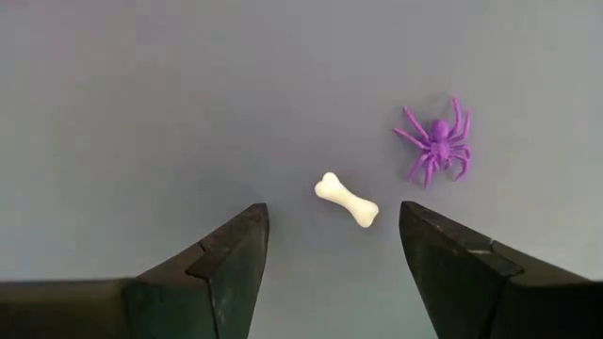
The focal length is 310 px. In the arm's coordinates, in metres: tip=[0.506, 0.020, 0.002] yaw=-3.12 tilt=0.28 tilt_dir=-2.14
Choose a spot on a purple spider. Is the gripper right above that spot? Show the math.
Purple spider: pixel (438, 147)
Spot straight below the gripper: (328, 218)
Gap right in the picture ≈ 0.040 m
Gap up in the picture ≈ 0.026 m
Picture right, in the arm's axes = (cos(yaw), sin(yaw)) = (cos(-3.12), sin(-3.12)) = (-1.000, -0.022)
Picture up, in the arm's axes = (-sin(yaw), cos(yaw)) = (0.022, -1.000)
Move = gap right × picture right + gap up × picture up = 0.040 × (-1.000, -0.022) + 0.026 × (0.022, -1.000) = (-0.039, -0.027) m
Goal = tip + move = (0.506, 0.020) + (-0.039, -0.027) = (0.467, -0.007) m
Distance to move = √((-0.039)² + (-0.027)²) = 0.047 m
Lined up (within 0.02 m)? 0.047 ≥ 0.02, so no
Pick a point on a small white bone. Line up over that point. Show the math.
Small white bone: pixel (332, 191)
Spot straight below the gripper: (328, 218)
Gap right in the picture ≈ -0.001 m
Gap up in the picture ≈ 0.011 m
Picture right, in the arm's axes = (cos(yaw), sin(yaw)) = (cos(-3.12), sin(-3.12)) = (-1.000, -0.022)
Picture up, in the arm's axes = (-sin(yaw), cos(yaw)) = (0.022, -1.000)
Move = gap right × picture right + gap up × picture up = -0.001 × (-1.000, -0.022) + 0.011 × (0.022, -1.000) = (0.001, -0.011) m
Goal = tip + move = (0.506, 0.020) + (0.001, -0.011) = (0.507, 0.009) m
Distance to move = √(0.001² + (-0.011)²) = 0.011 m
Lined up before the move (within 0.02 m)? 0.011 < 0.02, so yes
